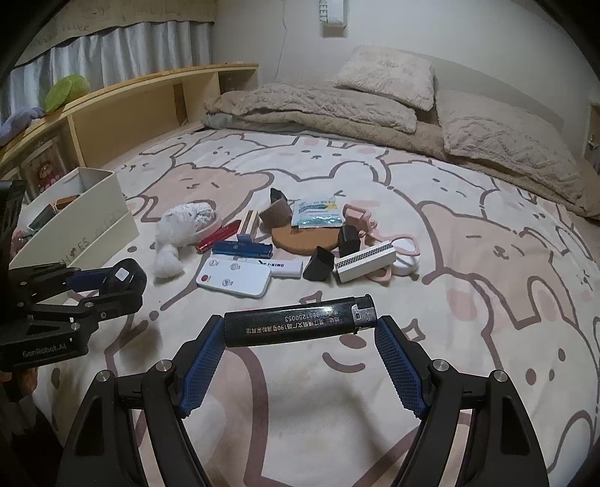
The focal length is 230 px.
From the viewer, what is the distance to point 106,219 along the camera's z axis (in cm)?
25.3

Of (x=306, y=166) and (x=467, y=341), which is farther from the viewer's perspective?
(x=306, y=166)

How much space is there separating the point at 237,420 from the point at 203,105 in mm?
1113

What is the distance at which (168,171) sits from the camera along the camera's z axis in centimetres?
51.7

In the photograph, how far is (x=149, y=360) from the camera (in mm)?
168

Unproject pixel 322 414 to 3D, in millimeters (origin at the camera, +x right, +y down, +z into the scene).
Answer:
(15, 115, 142)

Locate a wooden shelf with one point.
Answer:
[124,120]

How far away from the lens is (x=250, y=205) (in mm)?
384

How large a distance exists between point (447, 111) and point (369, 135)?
0.376 m

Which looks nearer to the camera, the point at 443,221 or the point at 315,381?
the point at 315,381

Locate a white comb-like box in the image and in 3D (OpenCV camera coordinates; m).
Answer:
[365, 260], at (0.064, 0.002, 0.229)

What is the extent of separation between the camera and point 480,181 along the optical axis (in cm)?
46.2

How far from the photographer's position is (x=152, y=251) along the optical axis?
293mm

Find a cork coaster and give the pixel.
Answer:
(303, 239)

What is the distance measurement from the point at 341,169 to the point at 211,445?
50.6cm

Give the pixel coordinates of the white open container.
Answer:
(80, 219)

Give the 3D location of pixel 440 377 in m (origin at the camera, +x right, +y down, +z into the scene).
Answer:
(0.048, 0.041, 0.061)

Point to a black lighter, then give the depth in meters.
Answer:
[297,326], 0.110 meters

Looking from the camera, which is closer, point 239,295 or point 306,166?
point 239,295

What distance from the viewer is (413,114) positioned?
0.638m

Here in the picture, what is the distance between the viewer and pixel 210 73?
748mm

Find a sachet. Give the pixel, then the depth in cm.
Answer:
(317,213), 31.5 cm

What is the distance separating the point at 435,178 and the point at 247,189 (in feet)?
1.376
